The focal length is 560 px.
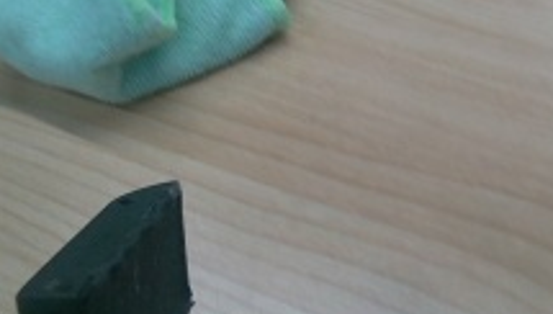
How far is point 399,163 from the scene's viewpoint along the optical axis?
18.0 cm

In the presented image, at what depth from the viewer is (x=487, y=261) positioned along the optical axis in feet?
0.496

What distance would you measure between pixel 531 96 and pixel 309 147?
81 mm

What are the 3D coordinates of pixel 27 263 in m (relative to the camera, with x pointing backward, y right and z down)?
(-0.176, -0.075, 0.032)

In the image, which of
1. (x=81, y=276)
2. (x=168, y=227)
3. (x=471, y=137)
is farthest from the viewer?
(x=471, y=137)

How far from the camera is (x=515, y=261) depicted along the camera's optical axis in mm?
150

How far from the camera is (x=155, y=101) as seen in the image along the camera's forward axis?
0.218 m

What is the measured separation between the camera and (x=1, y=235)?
7.29 inches

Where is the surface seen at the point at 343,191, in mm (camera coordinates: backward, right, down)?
(-176, 22, 11)

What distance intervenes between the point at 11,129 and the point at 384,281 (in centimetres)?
15.0

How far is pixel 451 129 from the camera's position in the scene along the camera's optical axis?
0.610 feet

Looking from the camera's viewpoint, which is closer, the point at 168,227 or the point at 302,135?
the point at 168,227

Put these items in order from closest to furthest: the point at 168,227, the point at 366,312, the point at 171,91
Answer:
1. the point at 168,227
2. the point at 366,312
3. the point at 171,91

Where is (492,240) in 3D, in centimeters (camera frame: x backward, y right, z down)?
(-15.5, 6.3, 2.4)

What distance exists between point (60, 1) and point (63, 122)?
0.142ft

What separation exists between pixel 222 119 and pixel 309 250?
0.066 meters

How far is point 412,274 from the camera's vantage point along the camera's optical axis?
0.499 feet

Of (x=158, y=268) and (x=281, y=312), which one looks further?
(x=281, y=312)

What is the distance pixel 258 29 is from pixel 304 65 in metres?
0.023

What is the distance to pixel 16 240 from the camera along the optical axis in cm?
18.3

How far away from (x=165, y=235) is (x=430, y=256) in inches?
3.58

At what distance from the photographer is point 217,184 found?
185mm

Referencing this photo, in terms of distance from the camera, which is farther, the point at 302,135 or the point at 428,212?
the point at 302,135
